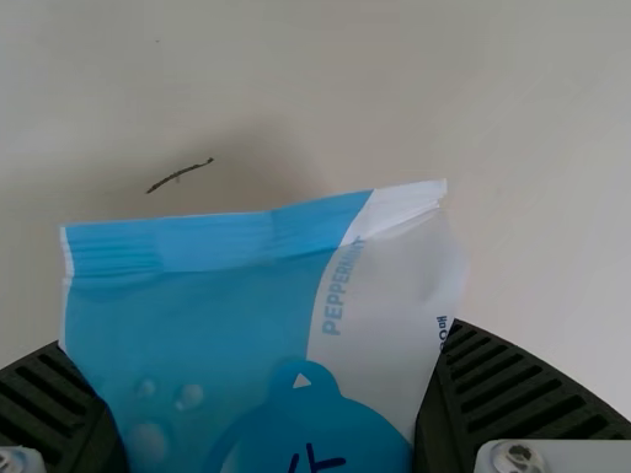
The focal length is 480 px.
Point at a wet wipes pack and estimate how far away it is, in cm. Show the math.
Location: (235, 286)
Opposite edges: (87, 380), (429, 380)
Size in the image = 429 - 87 = 342 px
Physical size ~ 6.4 cm
Distance = focal length * physical size / size in the image = 480 * 6.4 / 342 = 9.0 cm
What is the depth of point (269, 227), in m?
0.10
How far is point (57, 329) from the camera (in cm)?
14.5
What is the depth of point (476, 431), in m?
0.08
